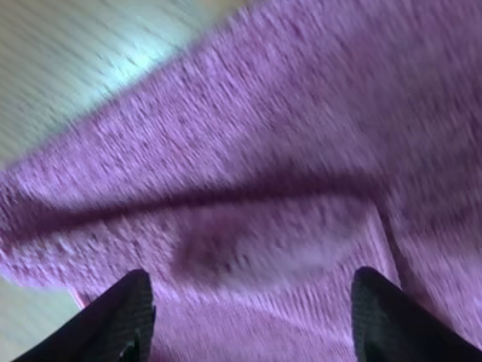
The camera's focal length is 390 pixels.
Query: Say the move that gets the fingers lined up with the cloth at pixel (386, 130). Give it in millimeters.
Result: 40 mm to the right; 31 mm up.
